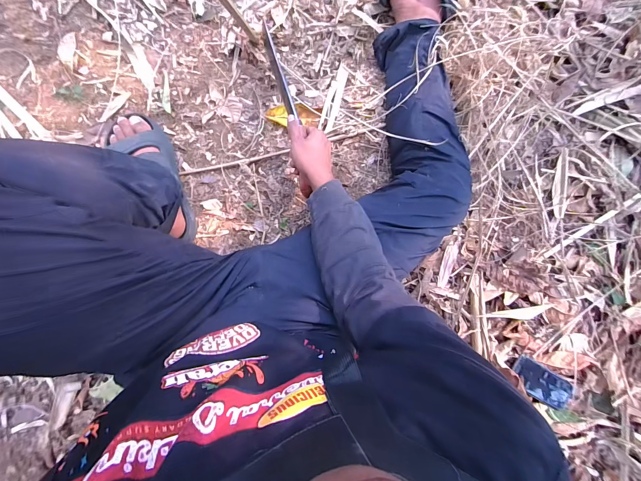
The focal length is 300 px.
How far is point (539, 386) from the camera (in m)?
0.68
